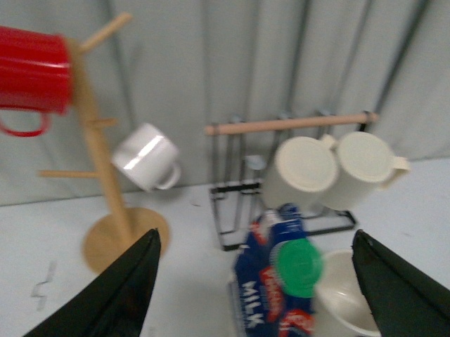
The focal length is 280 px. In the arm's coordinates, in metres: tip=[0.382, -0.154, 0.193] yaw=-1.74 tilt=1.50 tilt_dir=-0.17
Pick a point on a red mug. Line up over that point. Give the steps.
Red mug: at (31, 69)
Going straight down, the gripper lands: below the picture
Offset right in the picture ≈ -0.157 m
Offset up in the picture ≈ 0.147 m
Picture right, in the arm's axes = (cos(yaw), sin(yaw)) = (cos(-1.74), sin(-1.74)) = (-0.168, -0.986)
Picture up, in the arm's axes = (-sin(yaw), cos(yaw)) = (0.986, -0.168)
Move = offset right × picture right + offset up × picture up = -0.157 × (-0.168, -0.986) + 0.147 × (0.986, -0.168) = (0.171, 0.130) m
Goal = tip + move = (0.382, -0.154) + (0.171, 0.130) = (0.553, -0.024) m
Length of the move = √(0.171² + 0.130²) = 0.215 m
Lined up before the move (within 0.02 m)? 0.215 ≥ 0.02, so no
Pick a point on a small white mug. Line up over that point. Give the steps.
Small white mug: at (145, 159)
Going straight down, the gripper lands: below the picture
Offset right in the picture ≈ -0.099 m
Offset up in the picture ≈ 0.217 m
Picture right, in the arm's axes = (cos(yaw), sin(yaw)) = (cos(-1.74), sin(-1.74)) = (-0.168, -0.986)
Picture up, in the arm's axes = (-sin(yaw), cos(yaw)) = (0.986, -0.168)
Move = offset right × picture right + offset up × picture up = -0.099 × (-0.168, -0.986) + 0.217 × (0.986, -0.168) = (0.231, 0.061) m
Goal = tip + move = (0.382, -0.154) + (0.231, 0.061) = (0.613, -0.093) m
Length of the move = √(0.231² + 0.061²) = 0.239 m
Lined up before the move (within 0.02 m)? 0.239 ≥ 0.02, so no
